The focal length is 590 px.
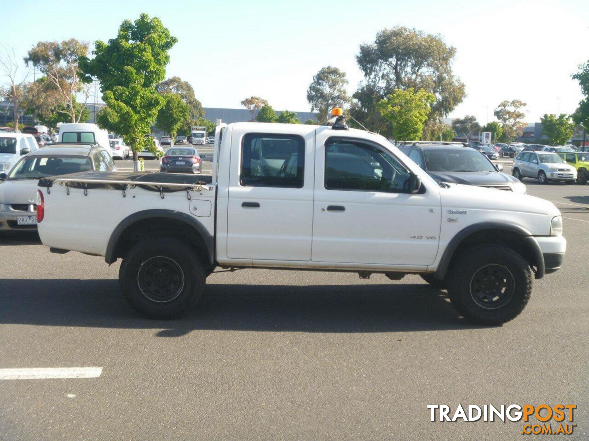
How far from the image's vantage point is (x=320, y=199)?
19.6 feet

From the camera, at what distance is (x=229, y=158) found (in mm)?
6031

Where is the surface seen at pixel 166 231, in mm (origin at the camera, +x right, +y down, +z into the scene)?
(-1347, 118, 6234)

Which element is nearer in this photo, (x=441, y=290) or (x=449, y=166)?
(x=441, y=290)

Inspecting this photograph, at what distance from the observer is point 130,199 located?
6.04 metres

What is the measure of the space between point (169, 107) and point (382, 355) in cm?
7019

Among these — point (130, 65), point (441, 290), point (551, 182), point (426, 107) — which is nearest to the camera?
point (441, 290)

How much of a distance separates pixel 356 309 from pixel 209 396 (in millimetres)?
2762

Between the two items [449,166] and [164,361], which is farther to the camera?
[449,166]

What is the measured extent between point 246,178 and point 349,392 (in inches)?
98.3

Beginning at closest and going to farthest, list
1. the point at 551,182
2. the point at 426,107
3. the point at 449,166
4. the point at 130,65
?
the point at 449,166
the point at 130,65
the point at 551,182
the point at 426,107

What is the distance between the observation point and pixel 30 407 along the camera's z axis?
163 inches

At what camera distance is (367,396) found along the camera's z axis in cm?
443

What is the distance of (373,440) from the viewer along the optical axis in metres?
3.79

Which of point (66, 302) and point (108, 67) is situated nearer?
point (66, 302)

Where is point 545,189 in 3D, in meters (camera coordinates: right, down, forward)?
(11.25, -1.41, 26.47)

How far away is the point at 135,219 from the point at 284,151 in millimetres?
1671

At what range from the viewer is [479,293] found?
20.3ft

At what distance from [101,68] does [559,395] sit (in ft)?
79.4

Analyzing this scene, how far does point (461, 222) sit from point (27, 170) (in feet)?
27.7

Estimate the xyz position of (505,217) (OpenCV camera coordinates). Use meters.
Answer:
(2.16, -0.03, 6.07)

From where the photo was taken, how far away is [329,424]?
3.98 m

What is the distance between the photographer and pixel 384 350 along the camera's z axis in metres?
5.43
